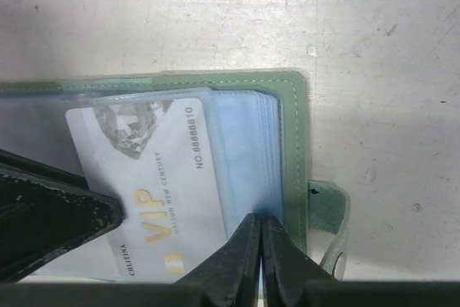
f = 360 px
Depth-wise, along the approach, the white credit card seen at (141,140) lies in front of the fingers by 2.0 cm.
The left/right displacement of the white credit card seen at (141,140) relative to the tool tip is 4.6 cm left.
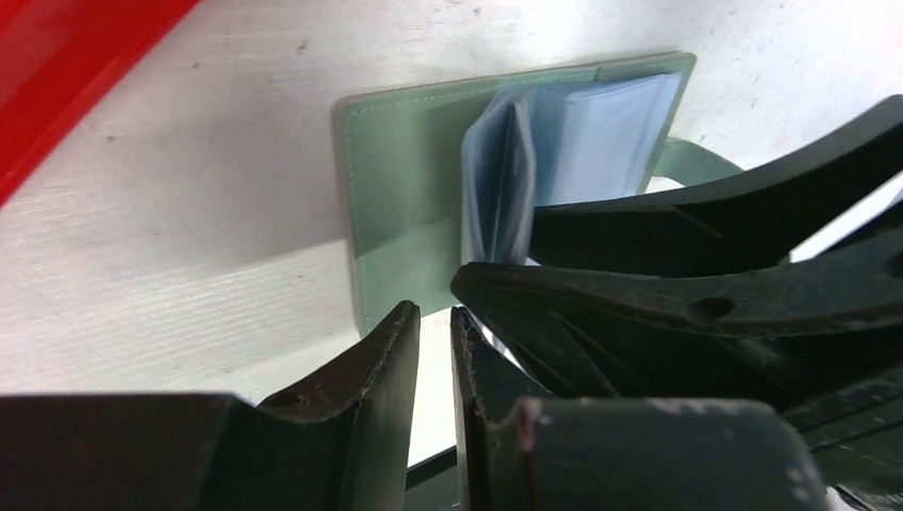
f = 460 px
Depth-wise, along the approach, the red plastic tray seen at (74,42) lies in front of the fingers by 1.6 cm.
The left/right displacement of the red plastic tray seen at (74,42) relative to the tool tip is 7.6 cm left.
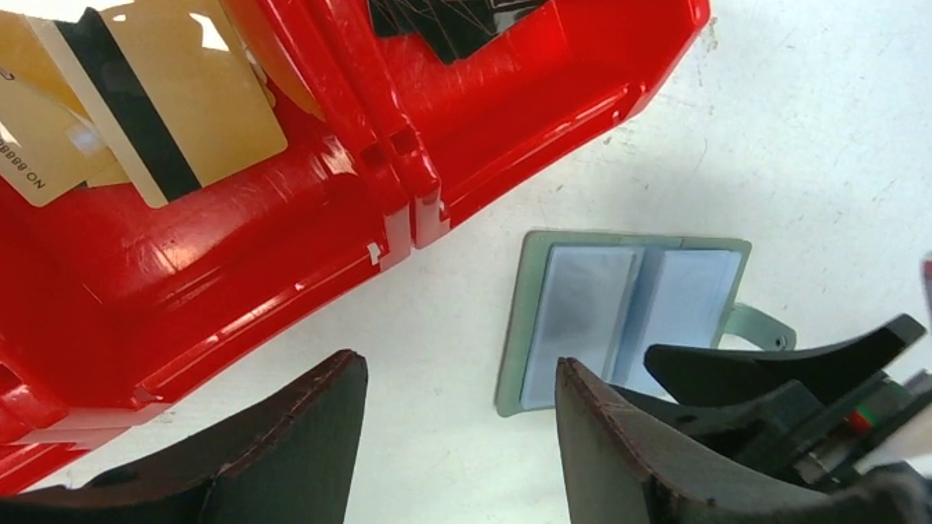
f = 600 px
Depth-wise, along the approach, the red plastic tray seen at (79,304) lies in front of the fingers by 4.5 cm.
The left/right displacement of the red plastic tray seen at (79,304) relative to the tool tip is 13.3 cm left.
